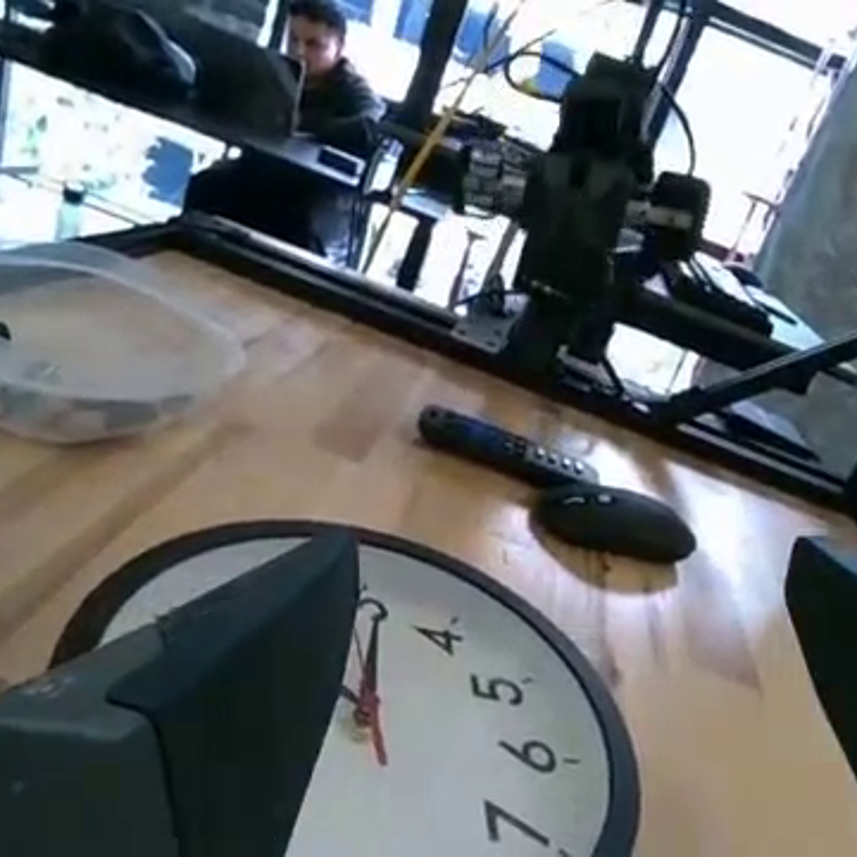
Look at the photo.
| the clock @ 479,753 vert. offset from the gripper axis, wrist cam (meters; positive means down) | +0.153 |
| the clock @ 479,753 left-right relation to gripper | left |
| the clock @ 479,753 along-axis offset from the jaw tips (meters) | 0.132 |
